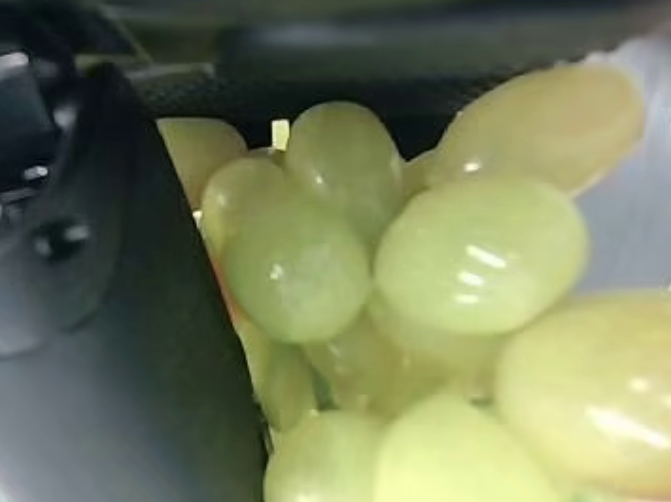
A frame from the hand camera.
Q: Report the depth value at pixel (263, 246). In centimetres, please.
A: 8.3 centimetres
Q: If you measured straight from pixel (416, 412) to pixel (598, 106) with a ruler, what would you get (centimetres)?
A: 4.8 centimetres
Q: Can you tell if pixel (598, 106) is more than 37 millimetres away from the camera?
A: yes
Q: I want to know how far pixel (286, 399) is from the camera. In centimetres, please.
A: 8.6 centimetres
